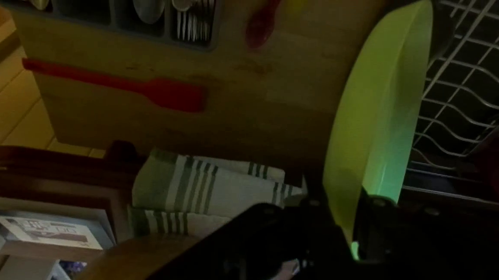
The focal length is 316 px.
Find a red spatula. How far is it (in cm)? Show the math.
Position in the image: (171, 92)
Endpoints: (25, 68), (205, 100)
Span in pixels = sqrt((205 - 25)^2 + (100 - 68)^2) = 183 px
Physical span: about 26.8 cm
Depth = focal length * physical span / span in pixels = 316 * 26.8 / 183 = 46.3 cm
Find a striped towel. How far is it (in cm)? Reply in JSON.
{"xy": [206, 186], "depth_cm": 43.9}
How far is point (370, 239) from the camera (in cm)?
11.9
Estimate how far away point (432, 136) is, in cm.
49.3
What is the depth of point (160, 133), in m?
0.567
